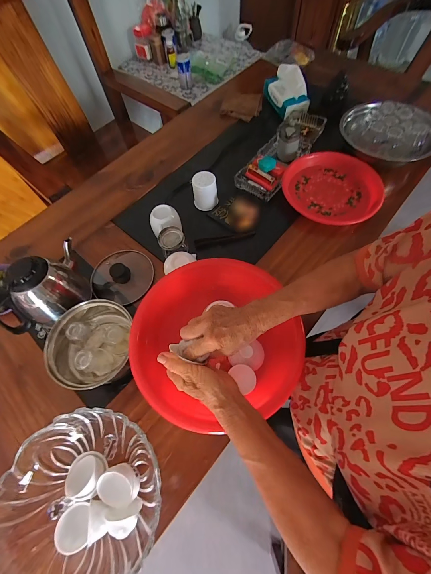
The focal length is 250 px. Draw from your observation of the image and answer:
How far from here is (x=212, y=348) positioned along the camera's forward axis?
0.338 m

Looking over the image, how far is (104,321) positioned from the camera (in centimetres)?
52.6

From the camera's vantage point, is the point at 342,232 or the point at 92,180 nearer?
the point at 342,232

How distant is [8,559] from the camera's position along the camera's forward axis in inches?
13.34

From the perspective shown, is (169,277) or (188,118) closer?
(169,277)

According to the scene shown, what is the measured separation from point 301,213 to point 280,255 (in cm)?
12.6

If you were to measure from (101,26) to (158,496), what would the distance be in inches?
69.79

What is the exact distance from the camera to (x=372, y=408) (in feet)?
0.861

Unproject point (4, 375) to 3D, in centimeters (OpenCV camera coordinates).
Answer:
(-44.1, 18.5, 52.1)

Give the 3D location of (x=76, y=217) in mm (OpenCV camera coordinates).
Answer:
(-385, -192, 690)

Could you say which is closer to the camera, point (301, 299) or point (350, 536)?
point (350, 536)

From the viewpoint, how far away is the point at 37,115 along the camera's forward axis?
1148 millimetres

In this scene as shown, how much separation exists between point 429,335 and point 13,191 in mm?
1785

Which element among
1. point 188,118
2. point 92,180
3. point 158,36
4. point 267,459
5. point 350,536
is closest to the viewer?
point 350,536

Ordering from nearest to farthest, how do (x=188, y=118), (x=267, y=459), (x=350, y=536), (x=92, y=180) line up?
(x=350, y=536), (x=267, y=459), (x=92, y=180), (x=188, y=118)

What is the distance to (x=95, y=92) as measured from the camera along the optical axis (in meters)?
1.308

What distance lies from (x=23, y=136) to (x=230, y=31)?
157.2cm

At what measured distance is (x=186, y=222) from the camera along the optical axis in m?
0.655

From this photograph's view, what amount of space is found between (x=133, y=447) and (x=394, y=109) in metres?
1.045

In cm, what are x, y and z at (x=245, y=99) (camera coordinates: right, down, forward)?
(10.7, -66.3, 87.9)

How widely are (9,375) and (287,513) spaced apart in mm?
574

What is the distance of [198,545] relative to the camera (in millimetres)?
929

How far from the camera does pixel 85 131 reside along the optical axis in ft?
4.011
